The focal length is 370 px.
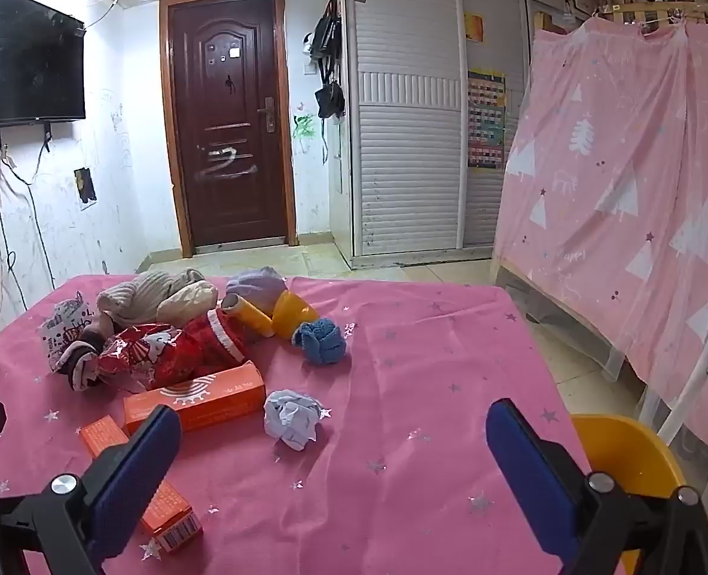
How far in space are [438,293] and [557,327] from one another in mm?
1550

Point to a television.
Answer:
(20, 57)

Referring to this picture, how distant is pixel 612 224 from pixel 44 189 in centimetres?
236.1

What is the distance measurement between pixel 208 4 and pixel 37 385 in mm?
2855

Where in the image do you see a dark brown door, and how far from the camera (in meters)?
(228, 123), 2.386 meters

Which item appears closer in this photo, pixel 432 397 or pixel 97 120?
pixel 432 397

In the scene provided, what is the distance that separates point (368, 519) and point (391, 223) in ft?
7.376

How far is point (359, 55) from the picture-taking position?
5.950 ft

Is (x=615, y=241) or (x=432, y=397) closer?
(x=432, y=397)

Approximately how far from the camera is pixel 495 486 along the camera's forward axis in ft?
0.545

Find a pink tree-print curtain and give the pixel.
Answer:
[656, 194]

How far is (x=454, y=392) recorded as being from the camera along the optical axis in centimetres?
24.1

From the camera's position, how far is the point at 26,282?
0.989m

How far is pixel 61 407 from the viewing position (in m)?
0.202

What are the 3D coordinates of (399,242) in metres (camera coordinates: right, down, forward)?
(0.298, -0.297, 2.395)

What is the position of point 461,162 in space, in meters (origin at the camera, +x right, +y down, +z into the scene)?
(0.711, -0.824, 2.248)

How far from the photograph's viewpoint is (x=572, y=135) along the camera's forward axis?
4.374ft

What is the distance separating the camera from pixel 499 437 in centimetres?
9.7

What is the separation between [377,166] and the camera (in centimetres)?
213.8
